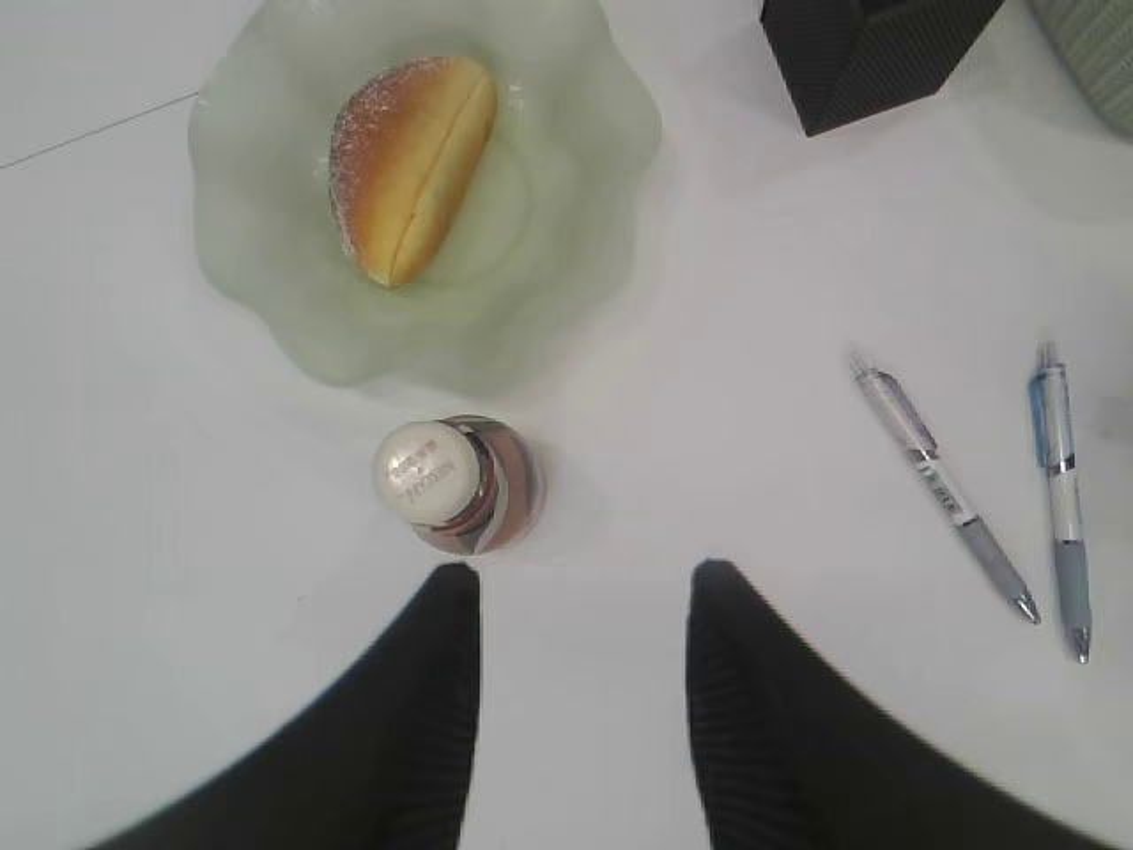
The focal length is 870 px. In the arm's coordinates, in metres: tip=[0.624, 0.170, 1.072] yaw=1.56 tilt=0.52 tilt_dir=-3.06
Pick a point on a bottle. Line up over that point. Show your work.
Bottle: at (462, 479)
Where the gripper would land: (604, 557)
Offset right in the picture ≈ -0.042 m
Offset up in the picture ≈ 0.028 m
Picture right, in the arm's axes = (cos(yaw), sin(yaw)) = (cos(1.56), sin(1.56)) = (0.011, 1.000)
Picture up, in the arm's axes = (-sin(yaw), cos(yaw)) = (-1.000, 0.011)
Move = offset right * picture right + offset up * picture up = -0.042 * (0.011, 1.000) + 0.028 * (-1.000, 0.011) = (-0.028, -0.042) m
New position = tip + move = (0.624, 0.170) + (-0.028, -0.042) = (0.596, 0.128) m
Length of the move = sqrt((-0.028)^2 + (-0.042)^2) = 0.050 m
Lined up before the move (within 0.02 m)? 0.050 >= 0.02, so no
